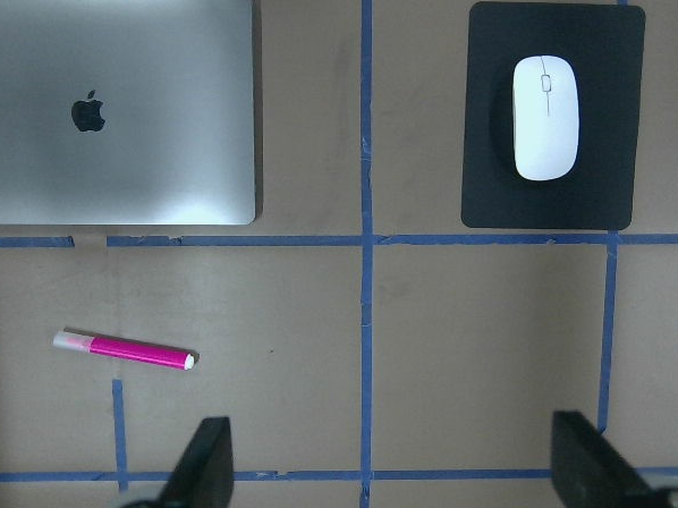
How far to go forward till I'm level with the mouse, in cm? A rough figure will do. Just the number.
32
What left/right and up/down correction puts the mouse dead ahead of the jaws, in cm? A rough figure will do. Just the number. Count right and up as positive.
16, 16
